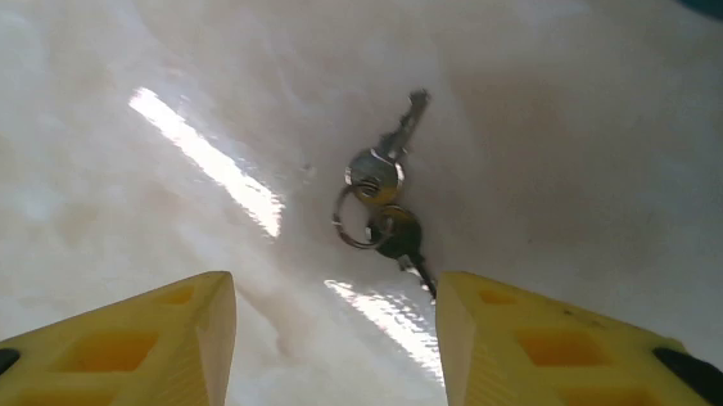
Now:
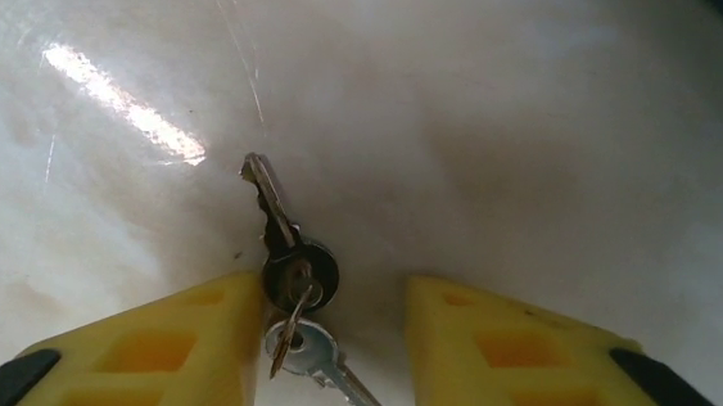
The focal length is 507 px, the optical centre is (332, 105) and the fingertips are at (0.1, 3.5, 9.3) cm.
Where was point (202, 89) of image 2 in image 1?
[289, 42]
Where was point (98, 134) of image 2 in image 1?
[219, 75]
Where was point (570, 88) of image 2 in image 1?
[553, 45]
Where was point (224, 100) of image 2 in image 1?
[305, 51]
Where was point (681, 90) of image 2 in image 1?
[637, 48]
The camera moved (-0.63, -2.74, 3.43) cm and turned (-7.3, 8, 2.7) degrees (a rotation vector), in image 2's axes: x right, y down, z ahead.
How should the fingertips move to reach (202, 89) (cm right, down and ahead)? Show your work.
Same point in image 1: (289, 42)
Lens distortion: small
Corrected for the turn = (289, 42) rotated by (7.3, -8, -2.7) degrees = (210, -23)
Parallax in y = -23 - 89 = -112 px
Pixels from centre = -23 - 105 = -128 px
Depth = (focal length * move down - pixels from centre * move ahead) / parallax = (507 * (-2.74) - (-128) * 3.43) / (-112) = (-1389.18 - (-439.04)) / (-112) = -950.14 / (-112) = 8.5 cm
Right of the camera = (x - centre x) * depth / focal length = (202 - 332) * 8.5 / 507 = -2.2 cm
Down from the camera = (y - centre y) * depth / focal length = (89 - 105) * 8.5 / 507 = -0.3 cm
Offset = (right, down, depth) - fingertips = (-2.2, -0.3, 8.5) - (0.1, 3.5, 9.3) = (-2.3, -3.8, -0.8) cm
Is that point where the fingertips would close? no
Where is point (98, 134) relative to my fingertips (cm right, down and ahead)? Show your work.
Same point in image 1: (219, 75)
Lens distortion: small
Corrected for the turn = (219, 75) rotated by (7.3, -8, -2.7) degrees = (136, 14)
Parallax in y = 14 - 134 = -120 px
Pixels from centre = 14 - 105 = -91 px
Depth = (focal length * move down - pixels from centre * move ahead) / parallax = (507 * (-2.74) - (-91) * 3.43) / (-120) = (-1389.18 - (-312.13)) / (-120) = -1077.05 / (-120) = 9.0 cm
Right of the camera = (x - centre x) * depth / focal length = (98 - 332) * 9.0 / 507 = -4.2 cm
Down from the camera = (y - centre y) * depth / focal length = (134 - 105) * 9.0 / 507 = 0.5 cm
Offset = (right, down, depth) - fingertips = (-4.2, 0.5, 9.0) - (0.1, 3.5, 9.3) = (-4.3, -3.0, -0.3) cm
Is that point where the fingertips would close? no
